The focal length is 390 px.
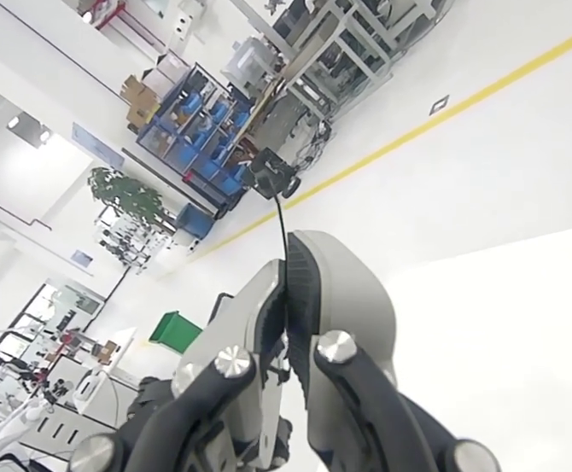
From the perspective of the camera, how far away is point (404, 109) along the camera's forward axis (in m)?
2.875

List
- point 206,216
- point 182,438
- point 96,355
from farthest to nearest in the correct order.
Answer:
point 206,216, point 96,355, point 182,438

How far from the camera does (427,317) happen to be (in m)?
0.503

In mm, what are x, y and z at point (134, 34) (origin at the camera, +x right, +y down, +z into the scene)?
(-2532, -3343, 6530)

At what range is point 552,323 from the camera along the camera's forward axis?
1.215 feet

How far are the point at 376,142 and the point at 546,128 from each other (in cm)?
141.0

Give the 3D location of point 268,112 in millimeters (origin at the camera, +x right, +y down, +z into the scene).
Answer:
(-197, -1382, 4381)

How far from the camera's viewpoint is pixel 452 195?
1801 mm

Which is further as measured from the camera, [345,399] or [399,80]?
[399,80]

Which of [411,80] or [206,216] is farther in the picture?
[206,216]

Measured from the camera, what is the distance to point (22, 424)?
218.3cm

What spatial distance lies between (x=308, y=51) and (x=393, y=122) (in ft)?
4.847

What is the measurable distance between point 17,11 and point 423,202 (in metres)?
4.857

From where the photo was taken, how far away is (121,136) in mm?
4595

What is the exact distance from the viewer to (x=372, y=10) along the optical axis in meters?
3.764

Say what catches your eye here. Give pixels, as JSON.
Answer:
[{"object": "tie", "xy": [284, 229]}]

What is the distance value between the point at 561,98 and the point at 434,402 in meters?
1.733

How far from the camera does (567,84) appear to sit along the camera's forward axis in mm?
1643
